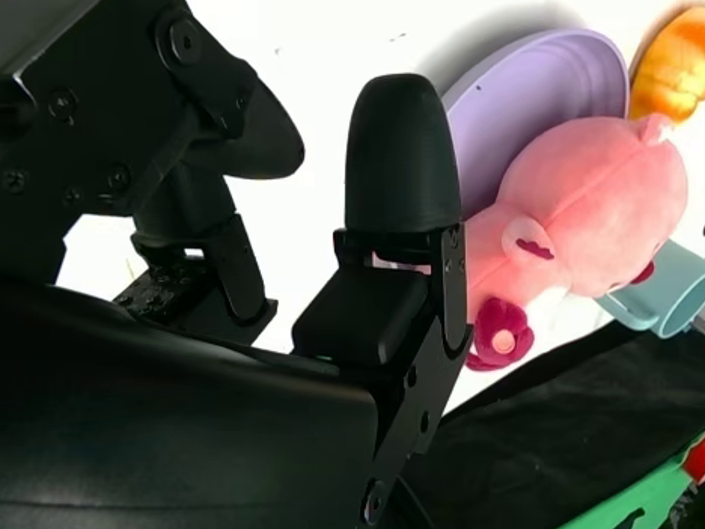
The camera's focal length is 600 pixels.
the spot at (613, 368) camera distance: 1.037 m
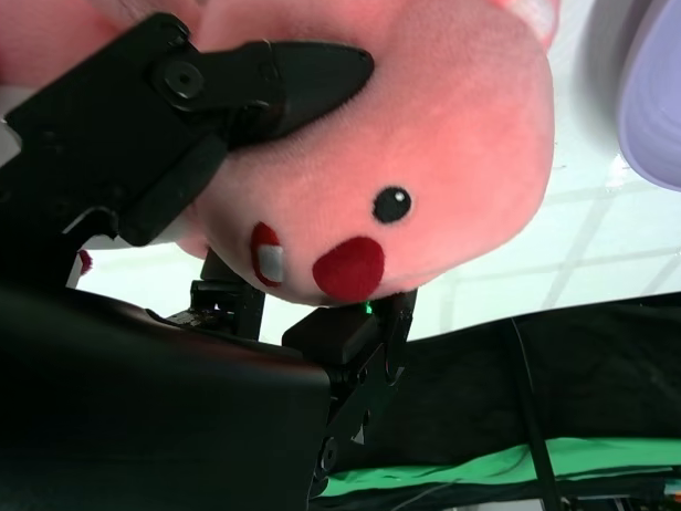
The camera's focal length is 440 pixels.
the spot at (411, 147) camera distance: 0.094 m
